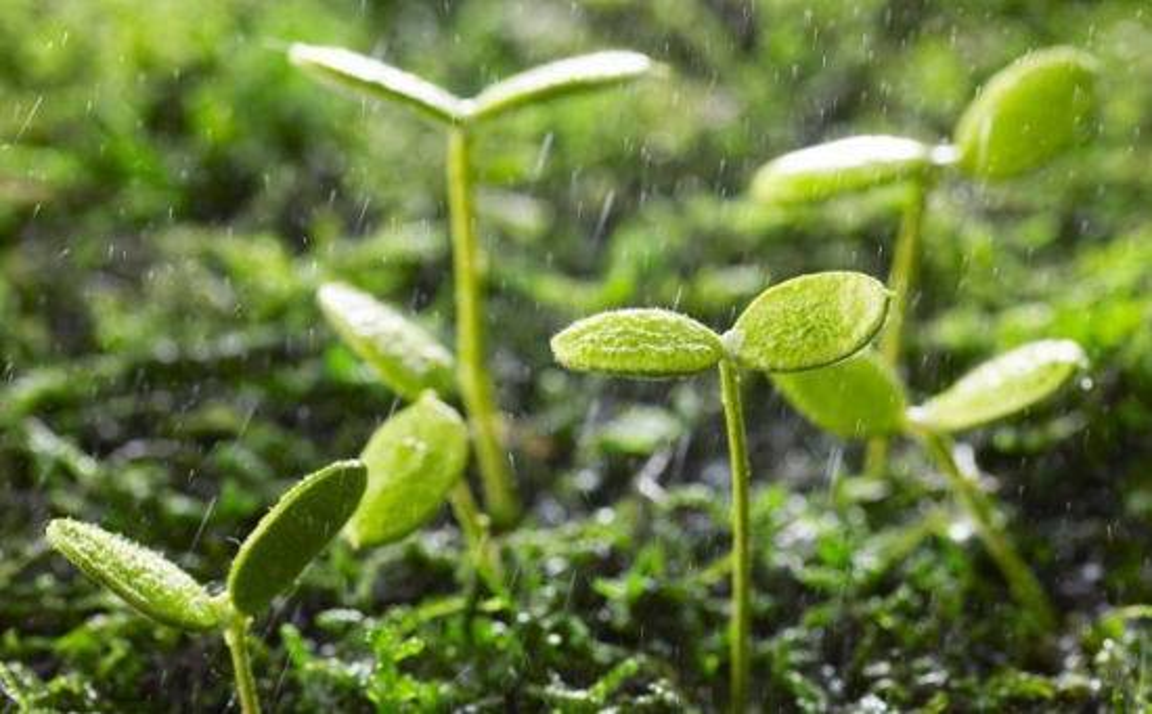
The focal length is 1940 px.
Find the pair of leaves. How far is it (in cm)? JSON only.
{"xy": [486, 99], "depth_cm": 25.1}
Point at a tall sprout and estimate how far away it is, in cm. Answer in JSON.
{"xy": [466, 208], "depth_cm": 25.8}
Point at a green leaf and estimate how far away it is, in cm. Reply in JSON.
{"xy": [843, 168], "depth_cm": 24.9}
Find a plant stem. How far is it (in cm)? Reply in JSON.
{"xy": [474, 336], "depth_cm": 26.2}
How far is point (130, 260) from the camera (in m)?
0.344
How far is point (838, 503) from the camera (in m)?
0.283
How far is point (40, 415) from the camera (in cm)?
29.8
